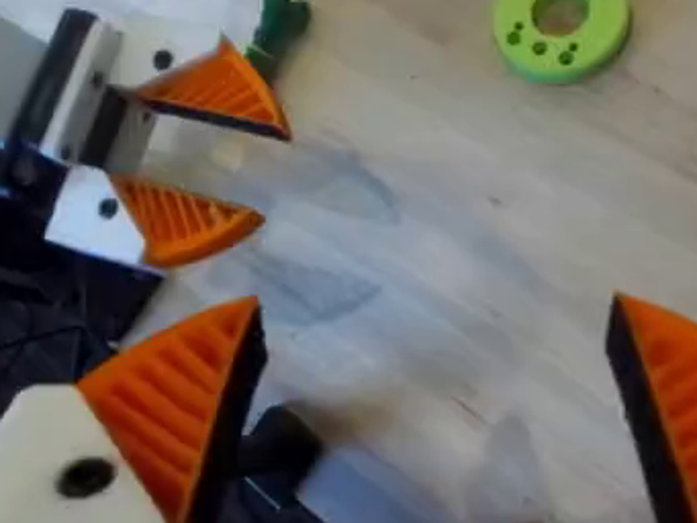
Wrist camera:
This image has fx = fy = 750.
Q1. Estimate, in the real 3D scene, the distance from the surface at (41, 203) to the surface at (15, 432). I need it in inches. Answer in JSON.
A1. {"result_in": 9.1}

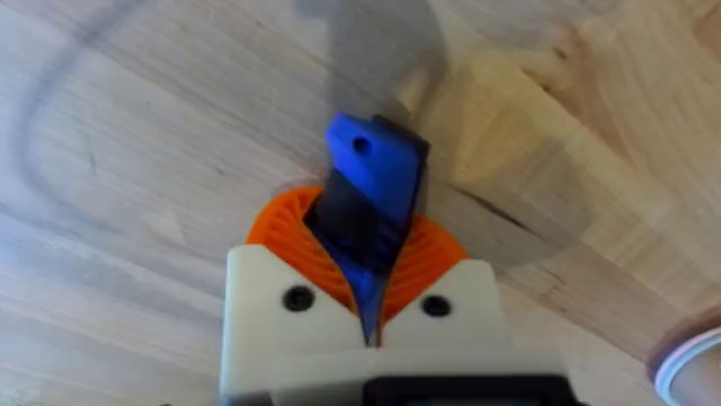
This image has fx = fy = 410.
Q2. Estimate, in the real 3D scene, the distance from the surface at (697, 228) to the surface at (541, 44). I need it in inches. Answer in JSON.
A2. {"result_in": 6.3}

